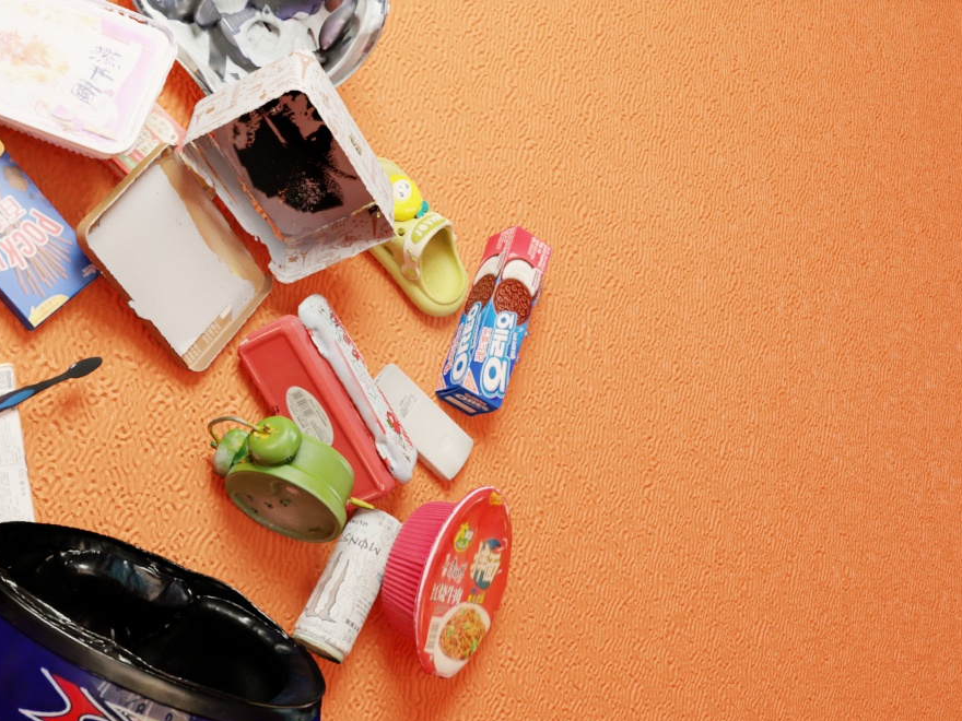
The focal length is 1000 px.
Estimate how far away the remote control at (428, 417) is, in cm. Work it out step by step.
Opposite edges: (374, 376), (464, 464)
Real size across the view ~ 13.2 cm
Apparent size = sqrt((464 - 374)**2 + (464 - 376)**2) = 126 px
Depth = focal length * real size / apparent size = 1000 * 13.2 / 126 = 104.8 cm
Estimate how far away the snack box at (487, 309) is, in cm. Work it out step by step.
Opposite edges: (525, 229), (463, 411)
Real size across the view ~ 21.0 cm
Apparent size = sqrt((525 - 463)**2 + (411 - 229)**2) = 192 px
Depth = focal length * real size / apparent size = 1000 * 21.0 / 192 = 109.4 cm
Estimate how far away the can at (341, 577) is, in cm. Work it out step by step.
Opposite edges: (384, 511), (314, 653)
Real size across the view ~ 15.3 cm
Apparent size = sqrt((384 - 314)**2 + (653 - 511)**2) = 158 px
Depth = focal length * real size / apparent size = 1000 * 15.3 / 158 = 96.8 cm
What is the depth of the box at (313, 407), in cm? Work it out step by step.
Opposite edges: (260, 329), (379, 498)
Real size across the view ~ 20.3 cm
Apparent size = sqrt((379 - 260)**2 + (498 - 329)**2) = 207 px
Depth = focal length * real size / apparent size = 1000 * 20.3 / 207 = 98.1 cm
